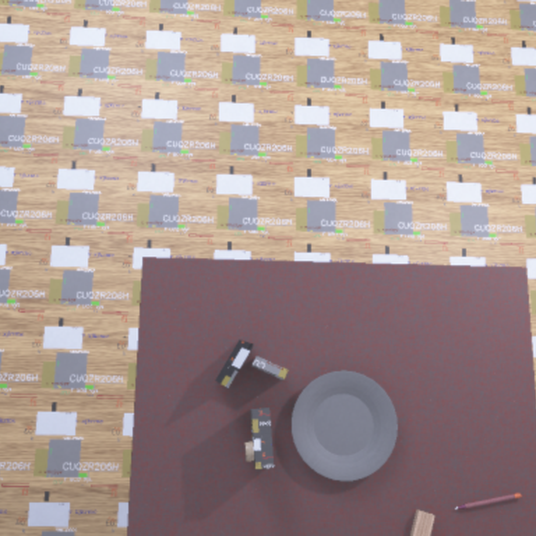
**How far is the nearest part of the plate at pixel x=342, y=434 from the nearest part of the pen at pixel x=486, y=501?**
15 centimetres

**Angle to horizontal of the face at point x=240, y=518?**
0°

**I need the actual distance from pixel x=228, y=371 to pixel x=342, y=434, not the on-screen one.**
24 centimetres

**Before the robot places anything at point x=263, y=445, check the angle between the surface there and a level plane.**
0°

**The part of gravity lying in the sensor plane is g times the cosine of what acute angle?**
77°

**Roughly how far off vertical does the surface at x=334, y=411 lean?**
90°

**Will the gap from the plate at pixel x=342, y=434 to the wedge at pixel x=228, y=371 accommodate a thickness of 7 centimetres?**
yes

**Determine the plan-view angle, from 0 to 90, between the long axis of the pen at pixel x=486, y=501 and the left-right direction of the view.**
10°

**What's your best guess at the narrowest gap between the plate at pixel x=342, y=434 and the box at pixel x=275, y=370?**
4 centimetres

